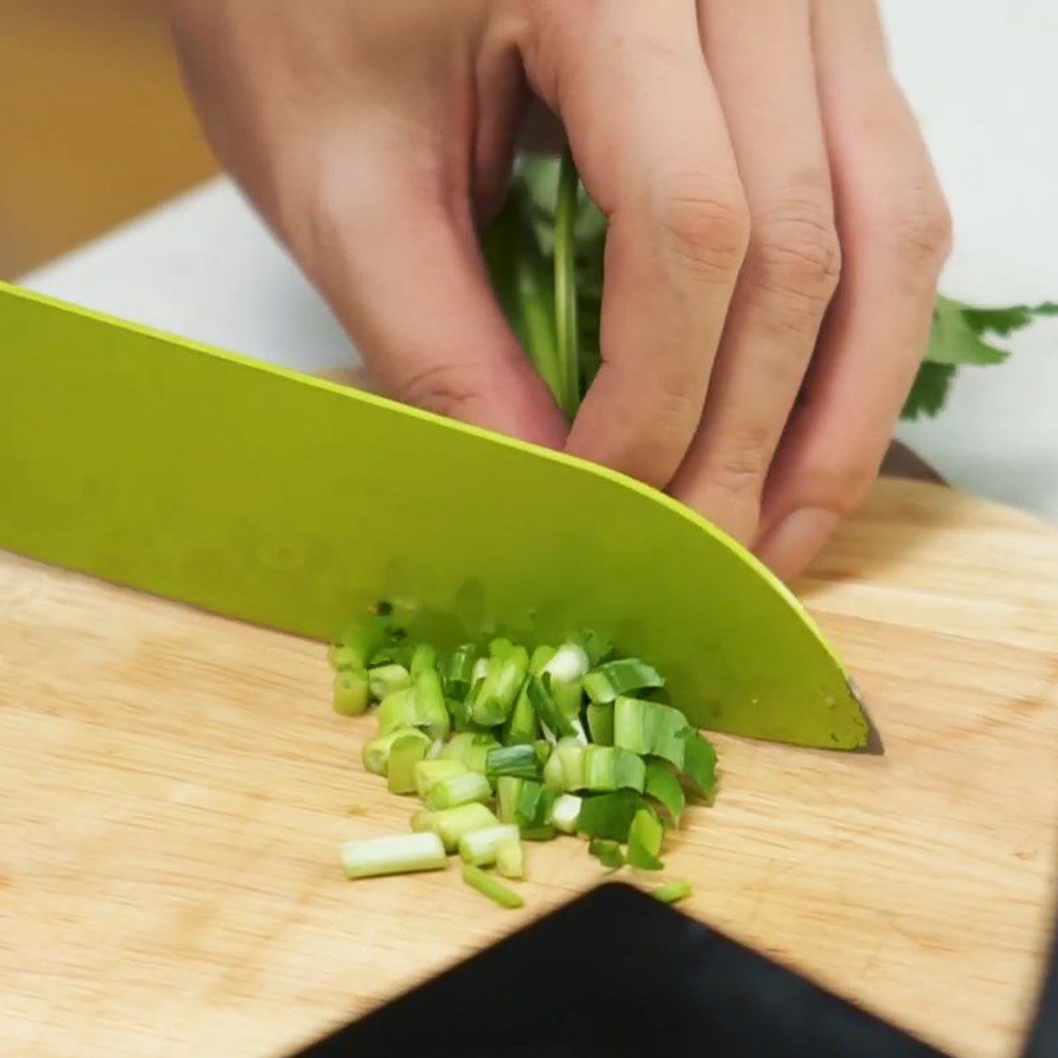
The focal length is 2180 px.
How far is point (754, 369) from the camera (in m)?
0.375
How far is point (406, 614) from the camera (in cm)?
37.9
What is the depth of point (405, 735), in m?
0.354
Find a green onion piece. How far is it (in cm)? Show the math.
Location: (392, 854)
Edges: (341, 860), (443, 851)
Apparent span = √((443 - 341)² + (860 - 851)²) = 102 px
Actual span ≈ 1.6 cm
Depth = focal length × actual span / apparent span = 2180 × 1.6 / 102 = 34.2 cm
